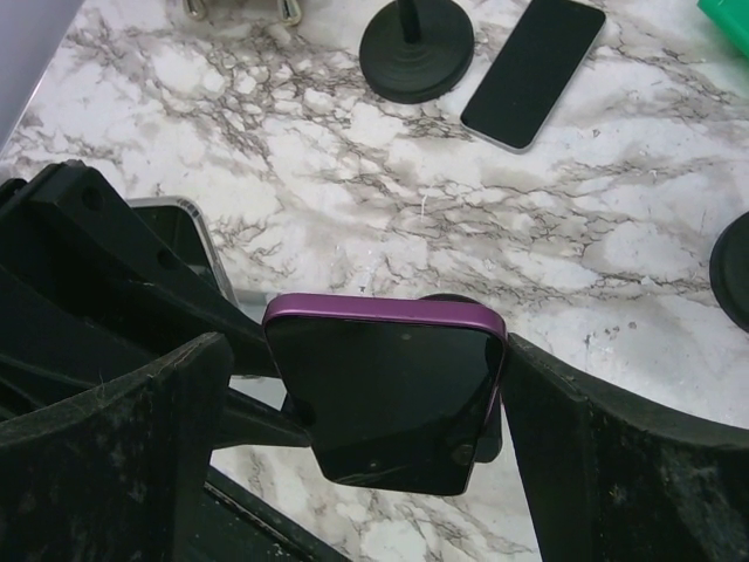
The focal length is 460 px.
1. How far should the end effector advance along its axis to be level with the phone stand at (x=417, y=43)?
367 mm ahead.
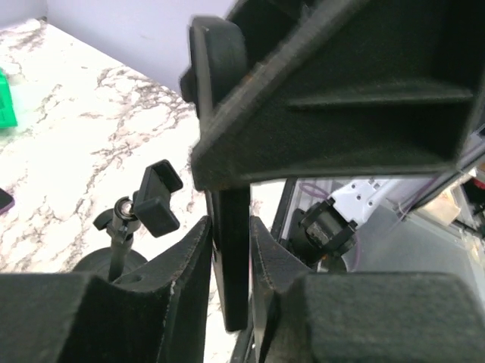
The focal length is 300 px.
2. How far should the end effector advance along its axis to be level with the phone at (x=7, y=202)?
167 mm ahead.
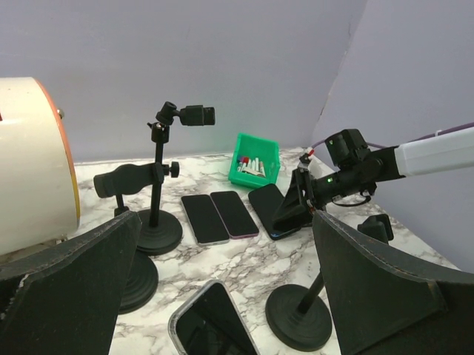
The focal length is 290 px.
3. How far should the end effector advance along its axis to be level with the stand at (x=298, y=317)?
47 mm ahead.
